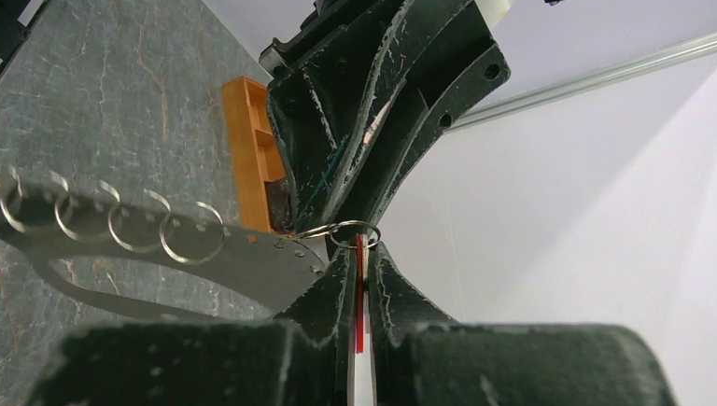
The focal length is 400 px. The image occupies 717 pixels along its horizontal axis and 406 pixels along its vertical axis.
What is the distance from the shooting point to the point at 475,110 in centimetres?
98.7

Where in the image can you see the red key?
(359, 300)

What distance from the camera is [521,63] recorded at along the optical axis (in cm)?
86.9

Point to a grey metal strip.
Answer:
[161, 244]

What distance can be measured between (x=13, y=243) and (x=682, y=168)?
3.293 ft

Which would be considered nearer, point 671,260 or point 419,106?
point 419,106

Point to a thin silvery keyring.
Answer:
(352, 231)

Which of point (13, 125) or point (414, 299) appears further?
point (13, 125)

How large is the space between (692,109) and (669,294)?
1.254 feet

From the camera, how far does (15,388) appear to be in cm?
32.4

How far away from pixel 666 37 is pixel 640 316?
57.4 centimetres

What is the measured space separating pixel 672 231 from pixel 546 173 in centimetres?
25.1

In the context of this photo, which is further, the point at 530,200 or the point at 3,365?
the point at 530,200

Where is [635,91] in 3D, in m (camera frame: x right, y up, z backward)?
(0.598, 0.240, -0.850)

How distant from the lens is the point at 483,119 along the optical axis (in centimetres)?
98.9

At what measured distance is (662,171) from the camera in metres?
0.764

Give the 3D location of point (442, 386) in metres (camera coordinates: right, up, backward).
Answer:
(0.006, -0.014, -0.031)

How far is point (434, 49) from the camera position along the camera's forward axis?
6.94 inches

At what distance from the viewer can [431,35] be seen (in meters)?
0.170

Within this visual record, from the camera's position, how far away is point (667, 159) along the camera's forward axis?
0.768 m
